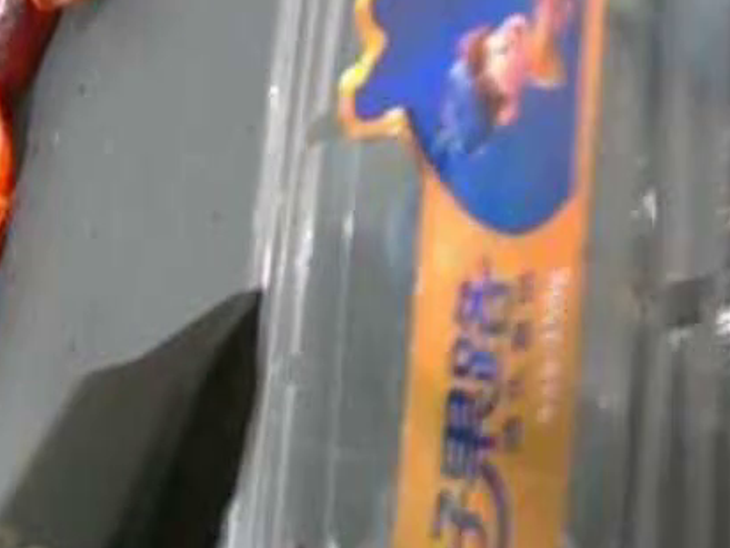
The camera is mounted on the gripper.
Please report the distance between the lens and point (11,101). 324 mm
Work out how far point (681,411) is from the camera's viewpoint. 128 mm
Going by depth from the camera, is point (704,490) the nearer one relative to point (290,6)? yes
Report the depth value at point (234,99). 244 mm
